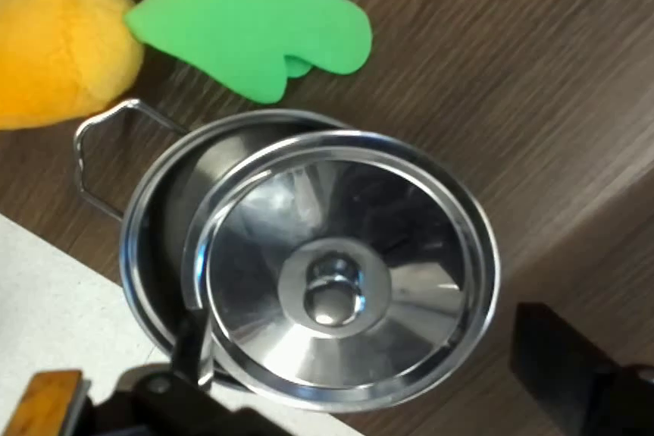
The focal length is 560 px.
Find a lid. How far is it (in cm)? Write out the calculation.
Location: (346, 272)
Endpoints: (194, 270), (497, 270)
Size in the image = 497 − 194 = 303 px
Real size ≈ 9.3 cm
Depth = focal length × real size / size in the image = 560 × 9.3 / 303 = 17.2 cm
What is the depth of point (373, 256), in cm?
16.9
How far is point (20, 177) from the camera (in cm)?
19.9
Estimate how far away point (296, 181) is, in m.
0.16
